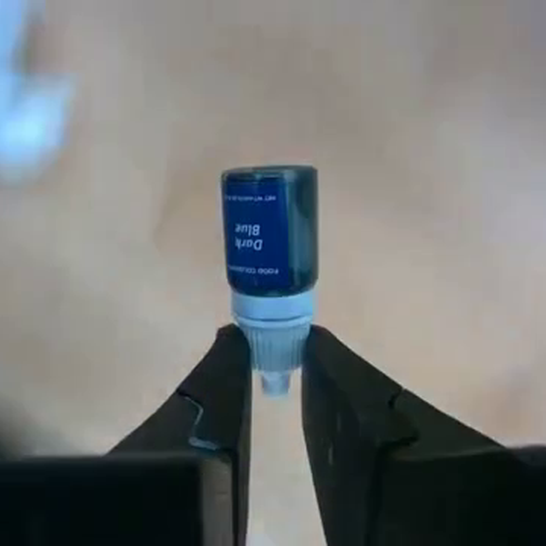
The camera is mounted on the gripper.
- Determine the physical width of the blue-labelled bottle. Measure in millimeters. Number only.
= 16
